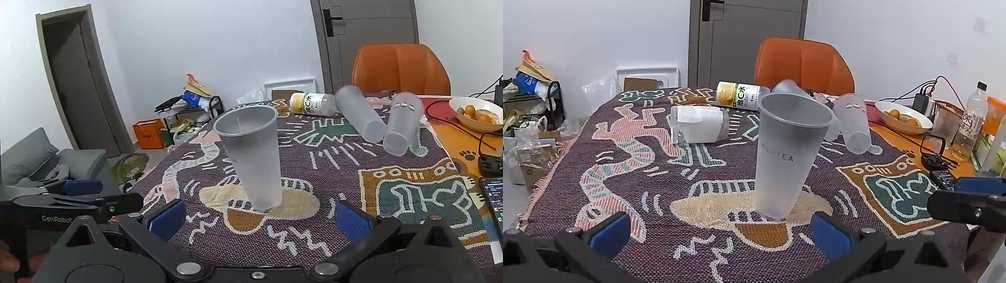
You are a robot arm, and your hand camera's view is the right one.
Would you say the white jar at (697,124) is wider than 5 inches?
no
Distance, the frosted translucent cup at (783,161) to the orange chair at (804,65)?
35.9 inches
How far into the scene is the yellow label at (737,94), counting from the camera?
24.3 inches
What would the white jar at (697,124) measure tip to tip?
4.0 inches
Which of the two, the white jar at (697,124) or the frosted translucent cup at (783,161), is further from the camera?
the white jar
